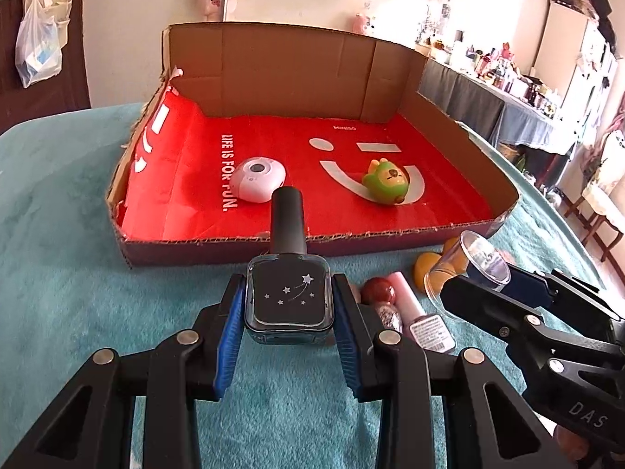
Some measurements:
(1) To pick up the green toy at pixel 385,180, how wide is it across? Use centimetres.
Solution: Probably around 4.4 centimetres.
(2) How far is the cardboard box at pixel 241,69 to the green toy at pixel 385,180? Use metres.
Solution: 0.239 metres
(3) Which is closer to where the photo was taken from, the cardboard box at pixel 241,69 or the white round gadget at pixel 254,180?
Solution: The closer one is the white round gadget.
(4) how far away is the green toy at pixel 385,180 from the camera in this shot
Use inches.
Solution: Maybe 10.5 inches.
